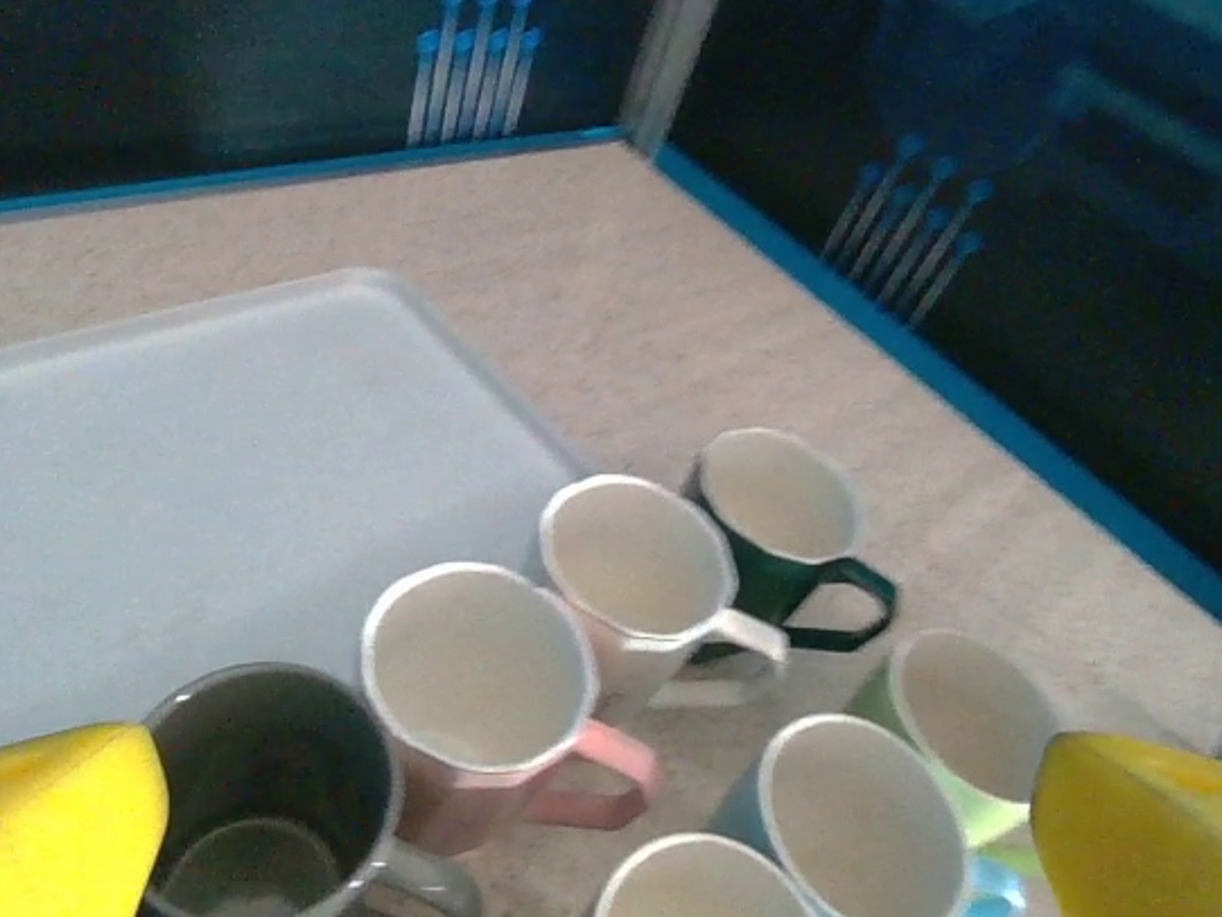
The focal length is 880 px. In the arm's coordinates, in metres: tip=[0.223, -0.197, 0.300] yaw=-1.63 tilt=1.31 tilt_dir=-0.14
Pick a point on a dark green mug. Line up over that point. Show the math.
Dark green mug: pixel (780, 502)
Going straight down, the gripper lands: below the image
Gap right in the image ≈ 0.160 m
Gap up in the image ≈ 0.271 m
Image right, in the arm's axes = (cos(yaw), sin(yaw)) = (cos(-1.63), sin(-1.63)) = (-0.059, -0.998)
Image up, in the arm's axes = (-sin(yaw), cos(yaw)) = (0.998, -0.059)
Move = gap right × image right + gap up × image up = 0.160 × (-0.059, -0.998) + 0.271 × (0.998, -0.059) = (0.261, -0.176) m
New position = tip + move = (0.223, -0.197) + (0.261, -0.176) = (0.484, -0.373) m
Distance to move = √(0.261² + (-0.176)²) = 0.315 m
Already lined up (within 0.02 m)? 0.315 ≥ 0.02, so no
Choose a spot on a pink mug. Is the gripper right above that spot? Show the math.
Pink mug: pixel (479, 671)
Going straight down, the gripper lands: below the image
Gap right in the image ≈ 0.019 m
Gap up in the image ≈ 0.148 m
Image right, in the arm's axes = (cos(yaw), sin(yaw)) = (cos(-1.63), sin(-1.63)) = (-0.059, -0.998)
Image up, in the arm's axes = (-sin(yaw), cos(yaw)) = (0.998, -0.059)
Move = gap right × image right + gap up × image up = 0.019 × (-0.059, -0.998) + 0.148 × (0.998, -0.059) = (0.147, -0.028) m
New position = tip + move = (0.223, -0.197) + (0.147, -0.028) = (0.370, -0.225) m
Distance to move = √(0.147² + (-0.028)²) = 0.150 m
Lined up (within 0.02 m)? 0.150 ≥ 0.02, so no
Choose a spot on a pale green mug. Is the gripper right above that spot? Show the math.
Pale green mug: pixel (952, 694)
Going straight down, the gripper lands: below the image
Gap right in the image ≈ 0.240 m
Gap up in the image ≈ 0.181 m
Image right, in the arm's axes = (cos(yaw), sin(yaw)) = (cos(-1.63), sin(-1.63)) = (-0.059, -0.998)
Image up, in the arm's axes = (-sin(yaw), cos(yaw)) = (0.998, -0.059)
Move = gap right × image right + gap up × image up = 0.240 × (-0.059, -0.998) + 0.181 × (0.998, -0.059) = (0.166, -0.250) m
New position = tip + move = (0.223, -0.197) + (0.166, -0.250) = (0.389, -0.447) m
Distance to move = √(0.166² + (-0.250)²) = 0.300 m
Lined up (within 0.02 m)? 0.300 ≥ 0.02, so no
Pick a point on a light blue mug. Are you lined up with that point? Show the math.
Light blue mug: pixel (841, 805)
Going straight down, the gripper lands: below the image
Gap right in the image ≈ 0.174 m
Gap up in the image ≈ 0.123 m
Image right, in the arm's axes = (cos(yaw), sin(yaw)) = (cos(-1.63), sin(-1.63)) = (-0.059, -0.998)
Image up, in the arm's axes = (-sin(yaw), cos(yaw)) = (0.998, -0.059)
Move = gap right × image right + gap up × image up = 0.174 × (-0.059, -0.998) + 0.123 × (0.998, -0.059) = (0.112, -0.181) m
New position = tip + move = (0.223, -0.197) + (0.112, -0.181) = (0.335, -0.378) m
Distance to move = √(0.112² + (-0.181)²) = 0.213 m
Lined up (within 0.02 m)? 0.213 ≥ 0.02, so no
